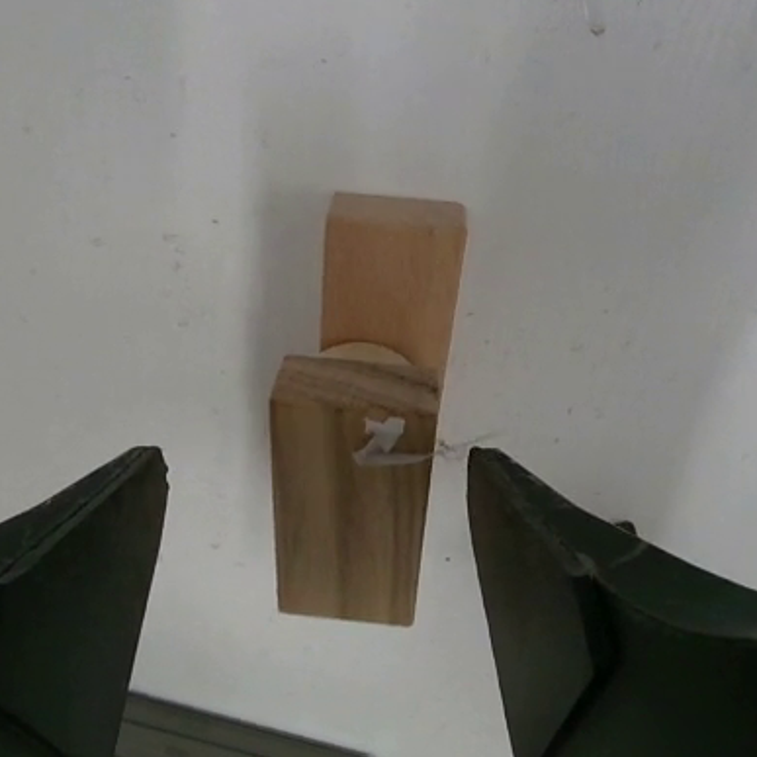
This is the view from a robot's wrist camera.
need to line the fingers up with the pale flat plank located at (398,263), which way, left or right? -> right
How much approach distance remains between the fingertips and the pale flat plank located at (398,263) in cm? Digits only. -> 4.1
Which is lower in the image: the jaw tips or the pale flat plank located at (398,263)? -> The jaw tips.
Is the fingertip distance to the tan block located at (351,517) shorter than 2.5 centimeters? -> Yes.
